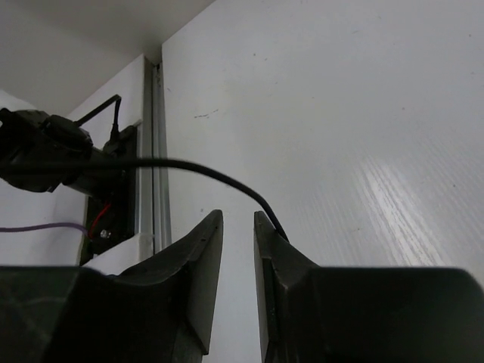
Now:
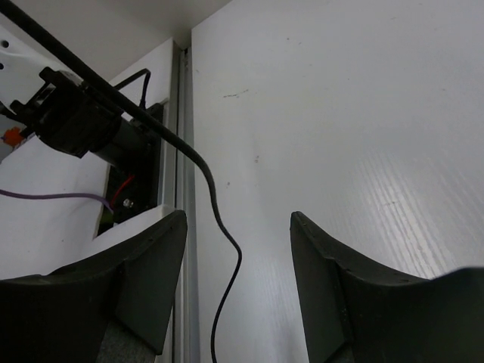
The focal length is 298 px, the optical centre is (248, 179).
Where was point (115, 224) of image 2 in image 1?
[95, 255]
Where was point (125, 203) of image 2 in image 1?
[103, 234]
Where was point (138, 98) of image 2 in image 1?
[110, 123]
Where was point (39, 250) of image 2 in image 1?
hidden
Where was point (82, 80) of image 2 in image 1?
[45, 117]
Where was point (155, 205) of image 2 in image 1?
[132, 234]
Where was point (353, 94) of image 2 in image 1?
[319, 114]
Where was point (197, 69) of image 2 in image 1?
[168, 87]
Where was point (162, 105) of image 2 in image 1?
[135, 127]
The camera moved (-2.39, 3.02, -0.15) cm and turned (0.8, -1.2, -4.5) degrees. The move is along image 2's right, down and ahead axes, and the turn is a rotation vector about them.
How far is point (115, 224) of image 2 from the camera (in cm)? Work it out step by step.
Same point in image 1: (95, 255)
Lens distortion: small
Without the rotation = (95, 255) rotated by (-0.8, 1.2, 4.5) degrees = (97, 247)
Disparity in y = 247 − 224 = 23 px
Pixels from centre = 247 − 179 = 68 px
Depth = (focal length × move down − pixels from centre × move ahead) / disparity = (298 × 3.02 − 68 × (-0.15)) / 23 = (899.96 − (-10.2)) / 23 = 910.16 / 23 = 39.6 cm
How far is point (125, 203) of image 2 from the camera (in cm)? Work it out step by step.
Same point in image 1: (103, 234)
Lens distortion: small
Without the rotation = (103, 234) rotated by (-0.8, 1.2, 4.5) degrees = (106, 227)
Disparity in y = 227 − 203 = 24 px
Pixels from centre = 227 − 179 = 48 px
Depth = (focal length × move down − pixels from centre × move ahead) / disparity = (298 × 3.02 − 48 × (-0.15)) / 24 = (899.96 − (-7.2)) / 24 = 907.16 / 24 = 37.8 cm
